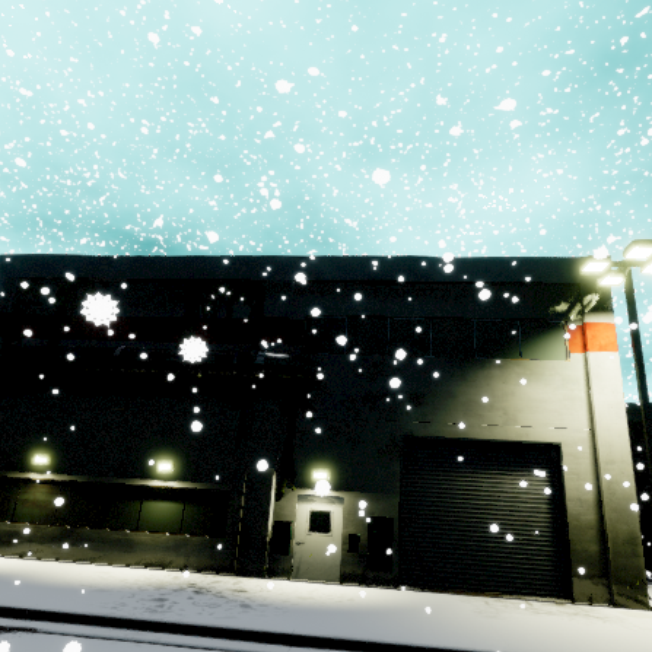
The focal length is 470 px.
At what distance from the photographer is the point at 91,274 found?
60.4 ft

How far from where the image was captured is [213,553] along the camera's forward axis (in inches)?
566

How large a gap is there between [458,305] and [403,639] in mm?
11216

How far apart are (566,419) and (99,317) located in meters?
15.4

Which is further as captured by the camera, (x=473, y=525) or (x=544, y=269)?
(x=544, y=269)

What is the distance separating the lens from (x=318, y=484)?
3549 mm

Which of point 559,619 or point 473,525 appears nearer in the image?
point 559,619

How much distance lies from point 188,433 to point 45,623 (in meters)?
7.87

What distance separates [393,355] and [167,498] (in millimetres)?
9028

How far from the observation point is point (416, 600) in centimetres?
1124

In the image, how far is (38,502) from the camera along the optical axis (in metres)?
15.8

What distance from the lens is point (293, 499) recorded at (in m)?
14.7

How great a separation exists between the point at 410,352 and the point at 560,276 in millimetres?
5804

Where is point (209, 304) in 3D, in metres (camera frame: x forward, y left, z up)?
(17.59, 4.31, 0.75)

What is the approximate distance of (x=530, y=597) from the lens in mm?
13046

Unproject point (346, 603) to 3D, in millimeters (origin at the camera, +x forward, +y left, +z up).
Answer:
(10421, -490, -6473)

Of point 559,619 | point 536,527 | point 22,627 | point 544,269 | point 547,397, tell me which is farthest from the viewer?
point 544,269

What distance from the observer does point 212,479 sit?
50.0 ft

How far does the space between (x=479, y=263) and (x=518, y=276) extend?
1.41 metres

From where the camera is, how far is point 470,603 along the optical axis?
1126cm

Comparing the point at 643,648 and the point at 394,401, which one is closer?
the point at 643,648

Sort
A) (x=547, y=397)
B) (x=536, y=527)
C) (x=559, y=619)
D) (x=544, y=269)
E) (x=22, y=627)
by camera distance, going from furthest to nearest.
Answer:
(x=544, y=269) > (x=547, y=397) > (x=536, y=527) > (x=559, y=619) > (x=22, y=627)

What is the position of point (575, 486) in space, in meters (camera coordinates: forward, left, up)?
(13.84, -7.68, -4.95)
